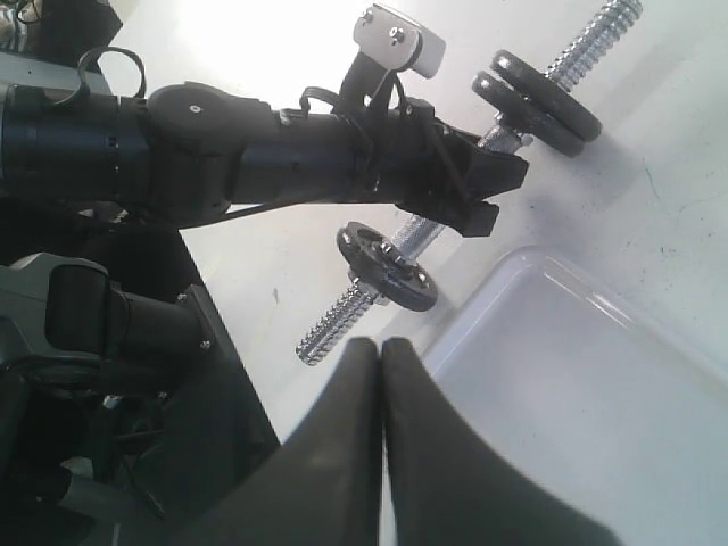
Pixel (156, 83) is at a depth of 77.7 cm.
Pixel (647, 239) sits 37.1 cm from the camera.
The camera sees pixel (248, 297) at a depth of 56.0 cm.
